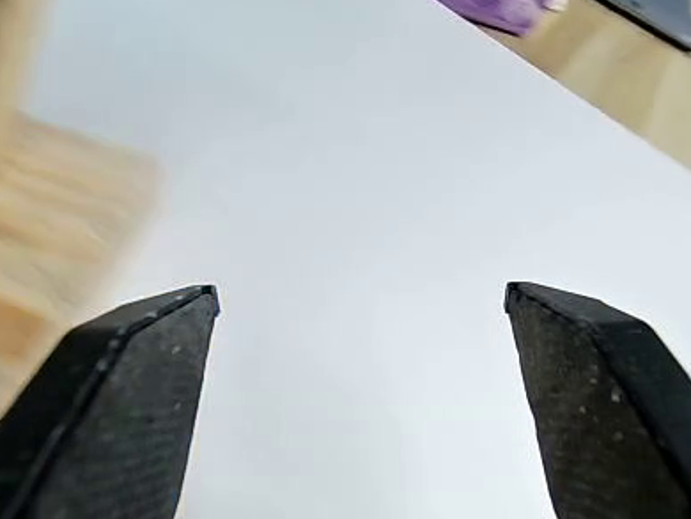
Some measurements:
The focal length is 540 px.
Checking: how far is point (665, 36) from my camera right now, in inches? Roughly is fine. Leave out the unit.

23

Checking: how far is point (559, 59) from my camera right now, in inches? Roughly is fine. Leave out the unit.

18

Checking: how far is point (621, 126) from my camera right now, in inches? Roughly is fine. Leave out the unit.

15

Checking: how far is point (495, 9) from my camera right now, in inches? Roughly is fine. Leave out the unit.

17

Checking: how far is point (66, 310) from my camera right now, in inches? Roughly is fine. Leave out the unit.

6

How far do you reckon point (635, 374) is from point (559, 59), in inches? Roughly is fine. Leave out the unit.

18

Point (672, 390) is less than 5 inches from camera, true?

yes

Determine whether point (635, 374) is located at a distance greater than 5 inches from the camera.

no

